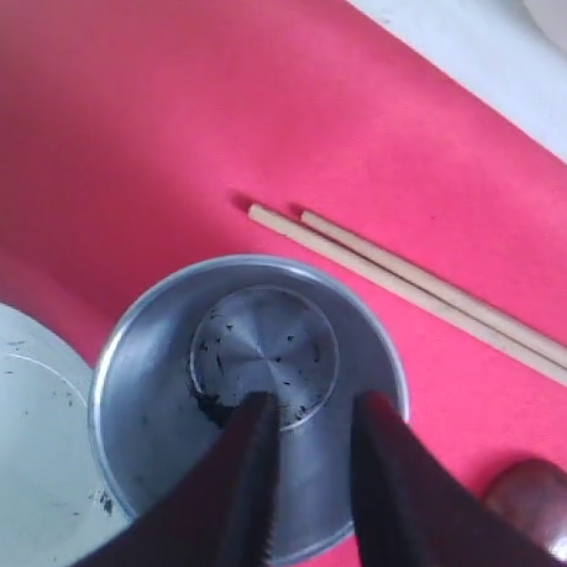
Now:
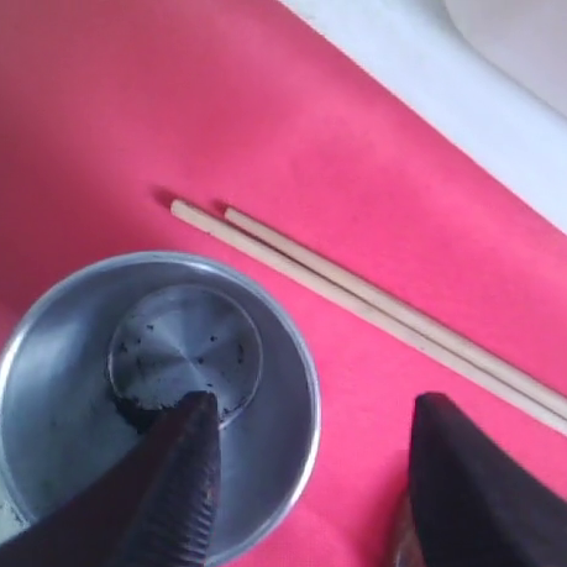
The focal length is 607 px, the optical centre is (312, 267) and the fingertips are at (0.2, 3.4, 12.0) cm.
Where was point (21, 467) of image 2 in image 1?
[118, 462]
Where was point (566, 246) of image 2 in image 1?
out of view
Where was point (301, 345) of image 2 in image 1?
[386, 343]
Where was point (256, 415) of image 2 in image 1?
[333, 413]
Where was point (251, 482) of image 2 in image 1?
[332, 479]
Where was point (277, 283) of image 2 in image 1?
[353, 283]
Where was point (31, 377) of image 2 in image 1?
[125, 375]
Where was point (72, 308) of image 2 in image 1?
[160, 310]
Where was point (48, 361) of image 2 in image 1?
[139, 360]
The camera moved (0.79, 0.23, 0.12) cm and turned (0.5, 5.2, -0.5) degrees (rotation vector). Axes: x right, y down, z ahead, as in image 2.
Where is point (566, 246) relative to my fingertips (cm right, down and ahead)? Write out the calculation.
In image 1: out of view, so can't triangulate
Depth by eye ≈ 23.5 cm
Right of the camera = (x − centre x) × depth ÷ focal length = (566 − 312) × 23.5 ÷ 607 = 9.8 cm
Down from the camera = (y − centre y) × depth ÷ focal length = (246 − 267) × 23.5 ÷ 607 = -0.8 cm
From the fingertips = (right, down, depth) − fingertips = (9.8, -0.8, 23.5) − (0.2, 3.4, 12.0) = (9.6, -4.2, 11.5) cm
Would the fingertips close on that exact spot? no
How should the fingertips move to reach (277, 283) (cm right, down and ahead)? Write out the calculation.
In image 1: (353, 283)
Lens distortion: small
With the camera's turn undone = (353, 283) rotated by (-0.5, -5.2, 0.5) degrees = (298, 288)
Shift in x = 298 − 277 = 21 px
Pixels from centre = 298 − 312 = -14 px
Depth = (focal length × move right − pixels from centre × move ahead) ÷ shift = (607 × 0.79 − (-14) × 0.12) ÷ 21 = (479.53 − (-1.68)) ÷ 21 = 481.21 ÷ 21 = 22.9 cm
Right of the camera = (x − centre x) × depth ÷ focal length = (277 − 312) × 22.9 ÷ 607 = -1.3 cm
Down from the camera = (y − centre y) × depth ÷ focal length = (283 − 267) × 22.9 ÷ 607 = 0.6 cm
From the fingertips = (right, down, depth) − fingertips = (-1.3, 0.6, 22.9) − (0.2, 3.4, 12.0) = (-1.5, -2.8, 10.9) cm
Would the fingertips close on that exact spot? no
